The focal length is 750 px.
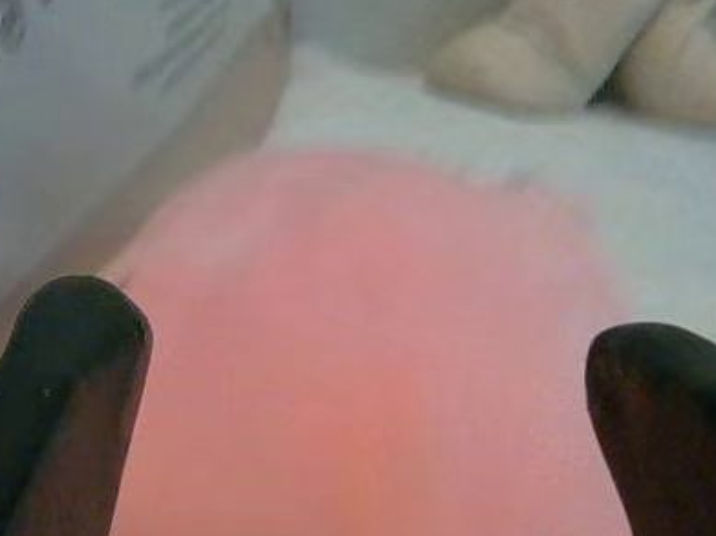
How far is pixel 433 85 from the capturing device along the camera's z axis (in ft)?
3.661

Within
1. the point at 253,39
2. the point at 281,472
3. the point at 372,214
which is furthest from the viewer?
the point at 253,39

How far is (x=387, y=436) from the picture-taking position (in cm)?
19.3

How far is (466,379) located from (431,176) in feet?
0.505

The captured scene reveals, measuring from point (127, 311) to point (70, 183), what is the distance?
314mm

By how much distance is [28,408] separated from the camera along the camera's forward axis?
0.219 feet

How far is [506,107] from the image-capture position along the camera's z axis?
1047 mm

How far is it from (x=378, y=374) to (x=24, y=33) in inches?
9.56

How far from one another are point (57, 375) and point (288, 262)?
188mm

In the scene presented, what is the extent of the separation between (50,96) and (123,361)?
0.312 m

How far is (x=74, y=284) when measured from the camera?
0.096 meters

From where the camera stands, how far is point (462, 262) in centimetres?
27.9

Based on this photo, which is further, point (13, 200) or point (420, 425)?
point (13, 200)

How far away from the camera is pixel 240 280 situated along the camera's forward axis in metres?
0.246

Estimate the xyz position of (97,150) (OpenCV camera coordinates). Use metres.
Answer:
(-0.148, -0.066, 0.414)

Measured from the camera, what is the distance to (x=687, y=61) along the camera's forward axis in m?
1.076

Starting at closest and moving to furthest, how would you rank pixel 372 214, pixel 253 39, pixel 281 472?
pixel 281 472 < pixel 372 214 < pixel 253 39

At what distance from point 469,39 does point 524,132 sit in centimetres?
20.3

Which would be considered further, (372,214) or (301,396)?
(372,214)

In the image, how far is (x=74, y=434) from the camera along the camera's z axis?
6.9 cm

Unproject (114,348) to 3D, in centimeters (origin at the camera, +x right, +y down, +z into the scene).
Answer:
(-2.8, 0.9, 8.3)

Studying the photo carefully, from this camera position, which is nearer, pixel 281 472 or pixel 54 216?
pixel 281 472

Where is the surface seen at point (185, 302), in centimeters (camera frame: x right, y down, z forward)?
(-5.5, 1.1, 23.3)
